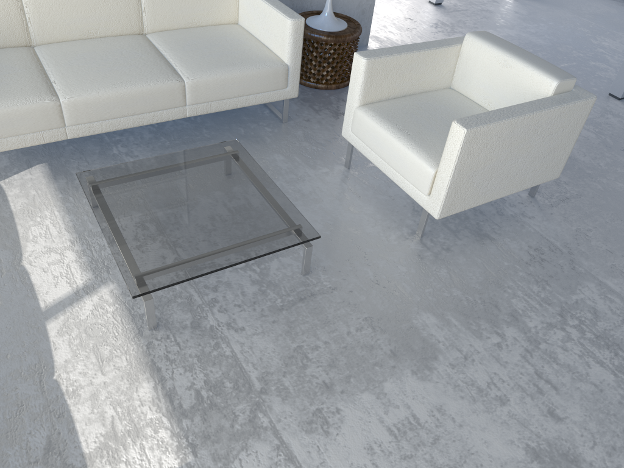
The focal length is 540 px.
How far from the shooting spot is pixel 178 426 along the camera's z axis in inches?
64.7

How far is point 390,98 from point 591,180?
1.25m

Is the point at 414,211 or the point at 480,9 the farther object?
the point at 480,9

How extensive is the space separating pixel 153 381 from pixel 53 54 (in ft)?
5.85

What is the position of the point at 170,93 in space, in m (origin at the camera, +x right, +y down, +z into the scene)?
(-0.68, -0.67, 2.59)

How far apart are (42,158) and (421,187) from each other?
1.81 meters

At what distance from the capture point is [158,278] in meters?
1.84

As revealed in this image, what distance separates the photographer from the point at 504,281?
7.46 feet

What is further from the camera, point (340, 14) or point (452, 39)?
point (340, 14)

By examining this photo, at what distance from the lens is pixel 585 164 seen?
10.1 ft

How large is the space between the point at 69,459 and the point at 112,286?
678mm

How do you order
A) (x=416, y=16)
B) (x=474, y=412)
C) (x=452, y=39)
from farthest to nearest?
(x=416, y=16) > (x=452, y=39) > (x=474, y=412)

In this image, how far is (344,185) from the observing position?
2.69 m

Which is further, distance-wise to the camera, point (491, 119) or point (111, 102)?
point (111, 102)

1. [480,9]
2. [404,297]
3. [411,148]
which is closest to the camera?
[404,297]

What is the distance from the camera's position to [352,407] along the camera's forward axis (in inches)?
69.0

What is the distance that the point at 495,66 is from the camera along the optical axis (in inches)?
99.3

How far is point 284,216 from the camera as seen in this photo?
2.16 meters

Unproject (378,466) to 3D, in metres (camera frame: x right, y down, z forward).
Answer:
(0.20, 0.69, 1.61)

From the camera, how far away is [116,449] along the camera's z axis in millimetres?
1573

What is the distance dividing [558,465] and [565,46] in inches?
155

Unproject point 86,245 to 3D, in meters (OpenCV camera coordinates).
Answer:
(-0.91, 0.05, 2.19)

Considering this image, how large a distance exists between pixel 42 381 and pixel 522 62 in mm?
2286
